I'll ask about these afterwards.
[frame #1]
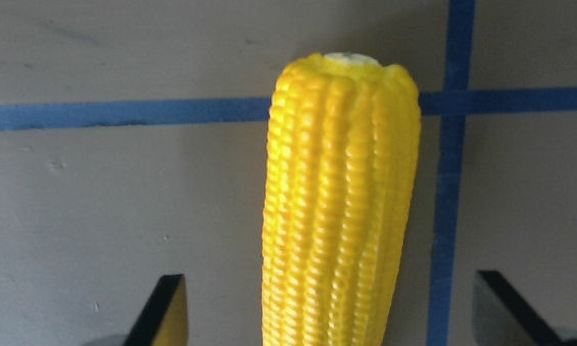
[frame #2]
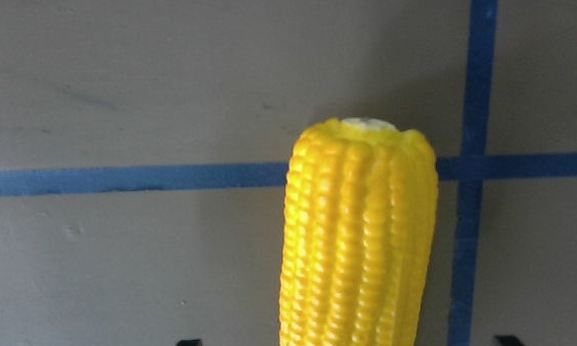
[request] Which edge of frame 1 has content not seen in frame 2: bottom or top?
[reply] bottom
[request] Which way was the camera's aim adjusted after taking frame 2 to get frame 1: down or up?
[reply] down
